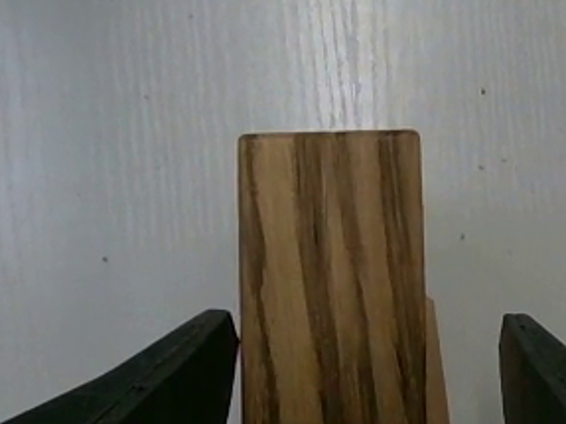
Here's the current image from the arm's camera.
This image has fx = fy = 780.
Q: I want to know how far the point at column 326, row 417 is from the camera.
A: 12.2 cm
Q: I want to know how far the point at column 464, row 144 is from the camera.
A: 21.0 cm
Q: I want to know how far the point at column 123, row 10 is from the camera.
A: 22.6 cm
